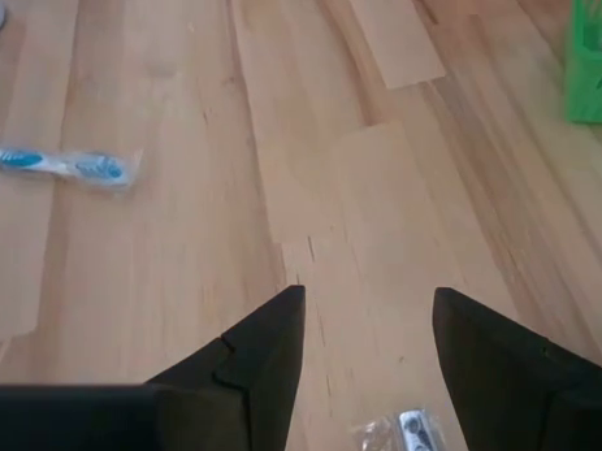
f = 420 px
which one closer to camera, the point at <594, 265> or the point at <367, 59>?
The point at <594, 265>.
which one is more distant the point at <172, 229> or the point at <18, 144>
The point at <18, 144>.
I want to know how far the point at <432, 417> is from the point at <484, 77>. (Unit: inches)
8.2 in.
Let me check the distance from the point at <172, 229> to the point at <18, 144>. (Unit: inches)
6.0 in.
